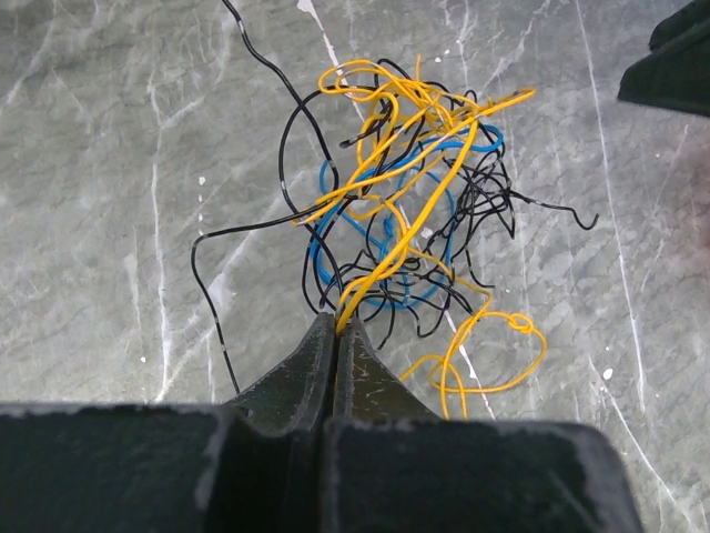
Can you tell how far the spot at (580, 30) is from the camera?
about 0.358 m
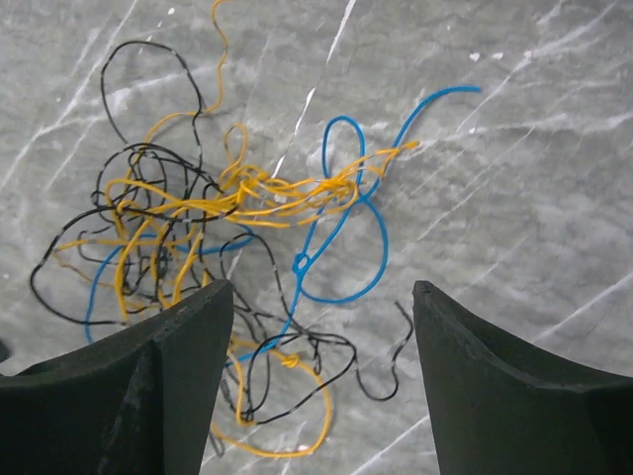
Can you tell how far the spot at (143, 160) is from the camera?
about 0.263 m
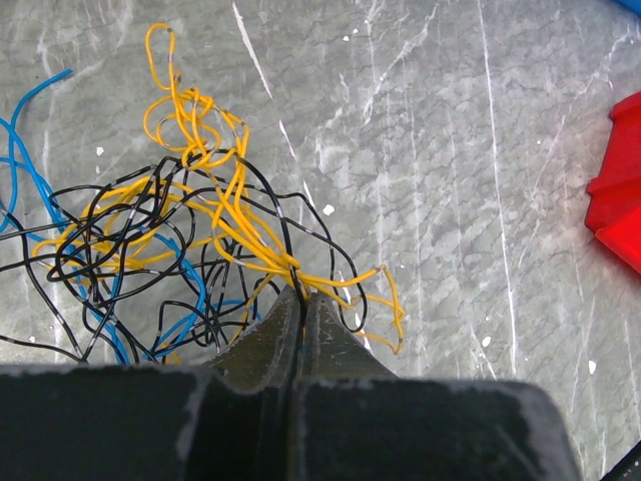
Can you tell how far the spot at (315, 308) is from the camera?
about 0.116 m
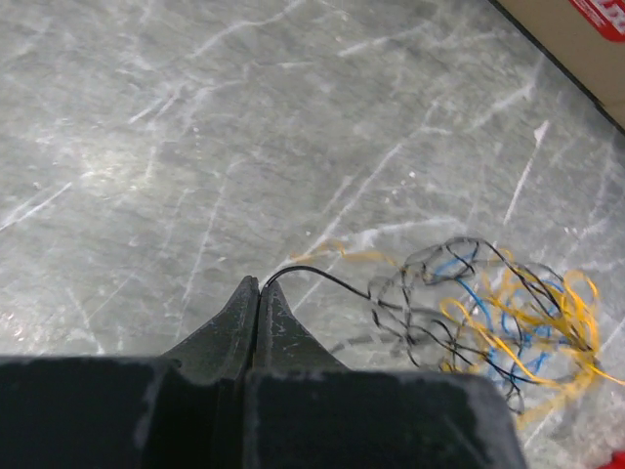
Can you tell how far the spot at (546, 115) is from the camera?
about 0.377 m
